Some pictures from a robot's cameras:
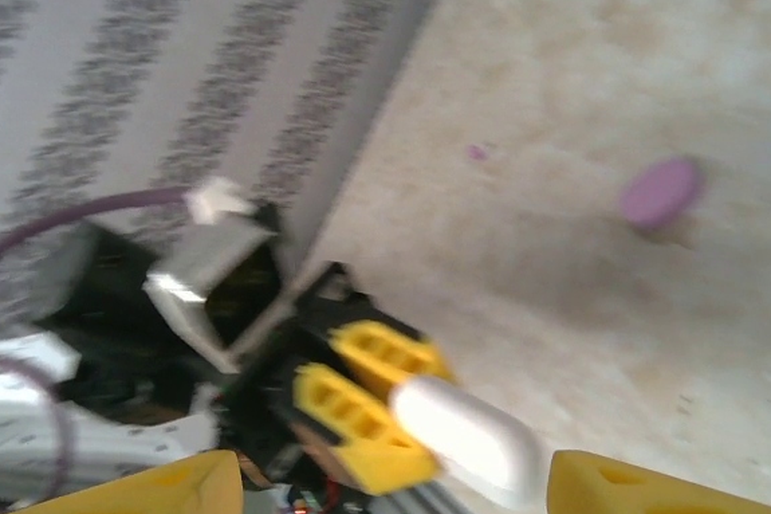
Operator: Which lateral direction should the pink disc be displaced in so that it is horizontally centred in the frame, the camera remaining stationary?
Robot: left
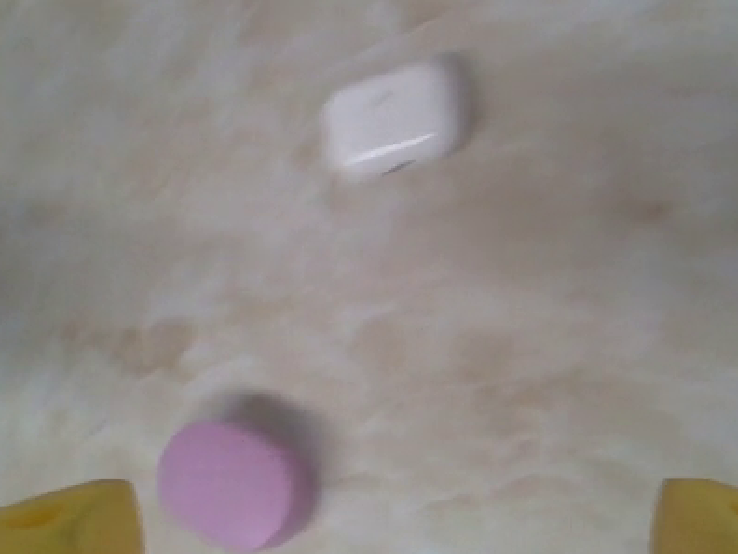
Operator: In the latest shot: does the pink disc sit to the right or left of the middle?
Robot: left
